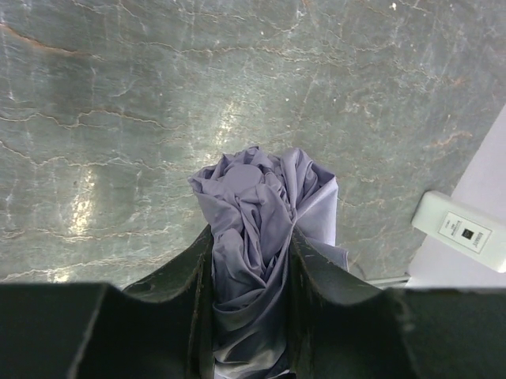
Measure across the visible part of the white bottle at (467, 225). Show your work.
Real size ≈ 7.8 cm
Edge pixels: (456, 250), (476, 209)
Size in the image = sqrt((476 - 456)^2 + (250 - 209)^2) = 46 px
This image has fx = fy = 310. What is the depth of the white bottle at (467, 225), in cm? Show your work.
Distance = focal length * real size / size in the image = 310 * 7.8 / 46 = 52.6 cm
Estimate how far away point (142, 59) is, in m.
0.20
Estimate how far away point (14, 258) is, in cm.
20.0
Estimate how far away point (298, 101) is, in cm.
28.9
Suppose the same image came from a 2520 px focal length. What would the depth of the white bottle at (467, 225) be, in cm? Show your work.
Distance = focal length * real size / size in the image = 2520 * 7.8 / 46 = 427.3 cm
